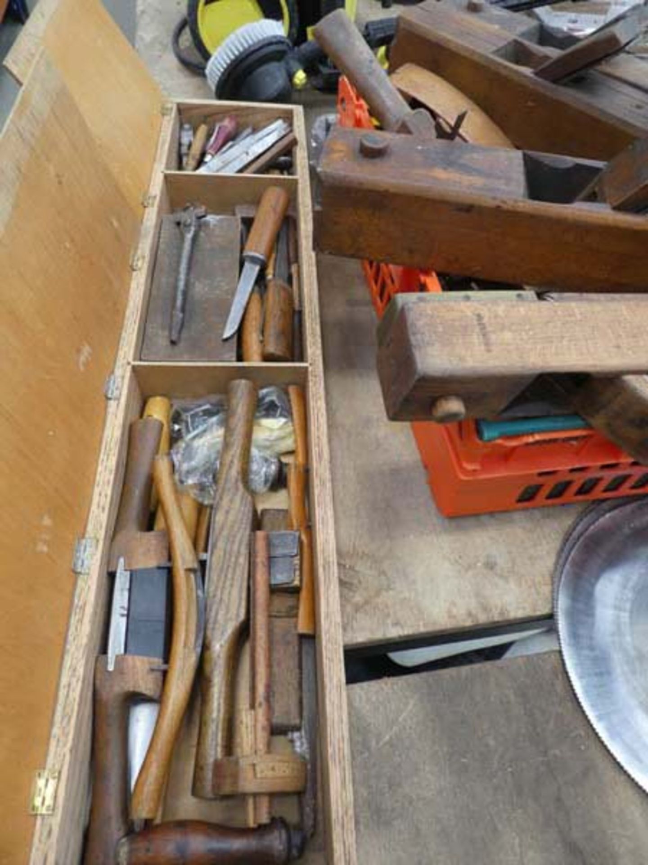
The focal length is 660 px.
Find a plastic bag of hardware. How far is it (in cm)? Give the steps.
Position in the image: (209, 443)
Edges: (171, 454), (292, 431)
Apparent size = √((292 − 171)² + (454 − 431)²) = 123 px
Physical size ≈ 14.4 cm
Distance = focal length × physical size / apparent size = 660 × 14.4 / 123 = 77.3 cm
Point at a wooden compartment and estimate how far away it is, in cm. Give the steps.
Position in the image: (222, 111)
Edges: (178, 124), (292, 113)
Apparent size = √((292 − 178)² + (124 − 113)²) = 115 px
Physical size ≈ 18.1 cm
Distance = focal length × physical size / apparent size = 660 × 18.1 / 115 = 103.9 cm
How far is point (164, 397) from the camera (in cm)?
80.8
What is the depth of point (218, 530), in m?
0.687
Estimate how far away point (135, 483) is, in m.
0.715
